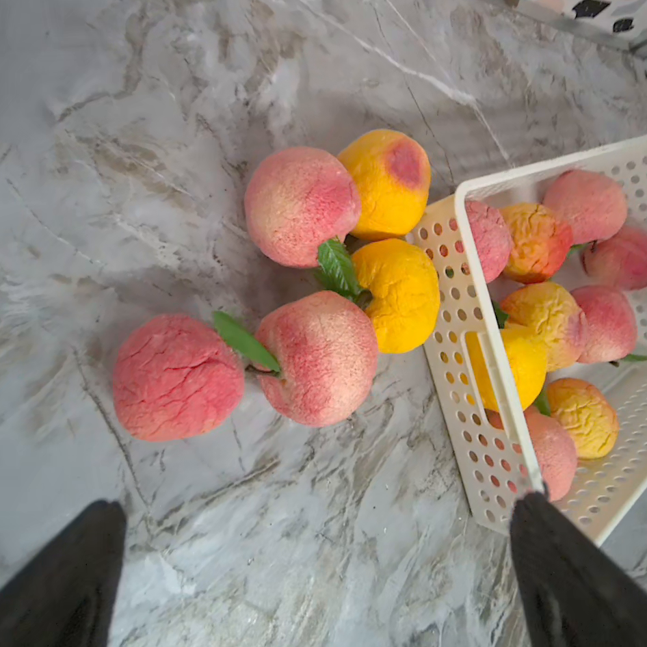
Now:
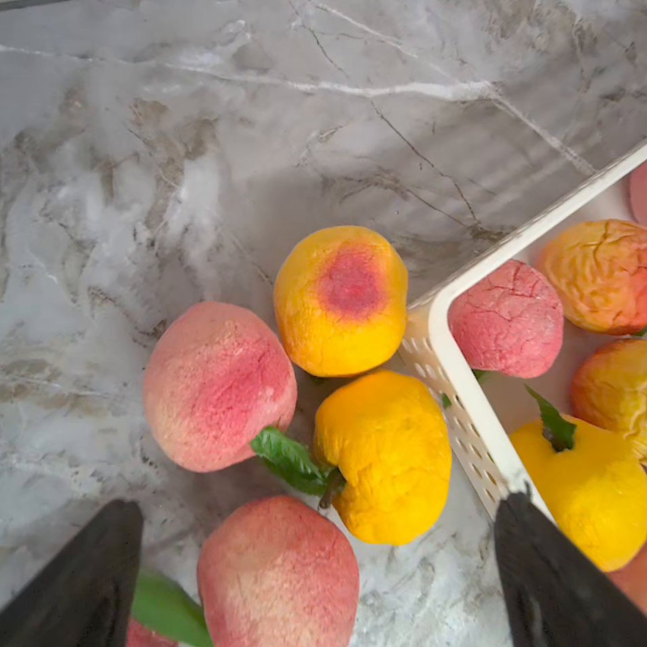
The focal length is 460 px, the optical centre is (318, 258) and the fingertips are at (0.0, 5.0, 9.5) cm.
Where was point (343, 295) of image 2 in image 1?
[400, 168]
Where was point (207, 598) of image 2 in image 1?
[282, 335]
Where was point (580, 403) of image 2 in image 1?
[503, 317]
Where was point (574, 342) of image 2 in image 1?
[501, 283]
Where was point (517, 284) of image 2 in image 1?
[489, 214]
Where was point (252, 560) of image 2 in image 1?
[326, 308]
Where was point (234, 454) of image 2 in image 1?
[320, 241]
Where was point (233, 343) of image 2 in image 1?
[335, 166]
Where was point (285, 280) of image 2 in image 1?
[356, 151]
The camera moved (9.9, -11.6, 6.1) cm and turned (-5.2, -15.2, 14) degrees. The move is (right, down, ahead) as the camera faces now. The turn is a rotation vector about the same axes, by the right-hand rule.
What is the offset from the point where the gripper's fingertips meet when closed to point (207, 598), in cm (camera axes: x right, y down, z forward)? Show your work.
Match in image 1: (282, 335)
Lens distortion: small
Without the rotation = (282, 335) rotated by (5.2, 15.2, -14) degrees = (419, 285)
Parallax in y = 285 - 598 = -313 px
Pixels from centre = 285 - 258 = 27 px
Depth = (focal length × move down - pixels from centre × move ahead) / parallax = (460 × (-11.6) - 27 × 6.1) / (-313) = (-5336 - 164.7) / (-313) = -5500.7 / (-313) = 17.6 cm
Right of the camera ≈ -4.2 cm
Down from the camera ≈ 12.2 cm
From the fingertips = (right, down, depth) - fingertips = (-4.2, 12.2, 17.6) - (0.0, 5.0, 9.5) = (-4.2, 7.2, 8.1) cm
Between the fingers? no
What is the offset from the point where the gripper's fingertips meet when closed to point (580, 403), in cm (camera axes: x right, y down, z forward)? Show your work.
Match in image 1: (503, 317)
Lens distortion: small
Without the rotation = (503, 317) rotated by (5.2, 15.2, -14) degrees = (669, 211)
Parallax in y = 211 - 403 = -192 px
Pixels from centre = 211 - 258 = -47 px
Depth = (focal length × move down - pixels from centre × move ahead) / parallax = (460 × (-11.6) - (-47) × 6.1) / (-192) = (-5336 - (-286.7)) / (-192) = -5049.3 / (-192) = 26.3 cm
Right of the camera ≈ 15.0 cm
Down from the camera ≈ 7.8 cm
From the fingertips = (right, down, depth) - fingertips = (15.0, 7.8, 26.3) - (0.0, 5.0, 9.5) = (15.0, 2.8, 16.8) cm
Between the fingers? no
